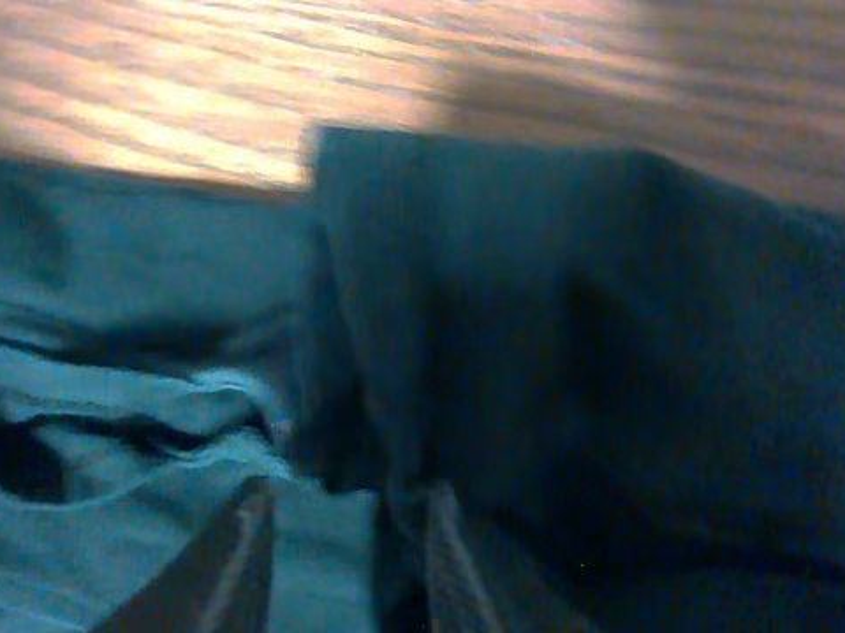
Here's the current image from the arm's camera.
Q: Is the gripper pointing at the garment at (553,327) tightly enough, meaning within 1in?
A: No.
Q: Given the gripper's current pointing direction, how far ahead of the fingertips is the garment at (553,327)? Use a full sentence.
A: Along where the gripper points, the separation between its tips and the garment at (553,327) is 1.9in.
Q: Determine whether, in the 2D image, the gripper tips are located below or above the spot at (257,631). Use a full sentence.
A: In the 2D image, the gripper tips are above the spot at (257,631).
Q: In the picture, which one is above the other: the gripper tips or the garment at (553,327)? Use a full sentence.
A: The garment at (553,327) appears above the gripper tips in the picture.
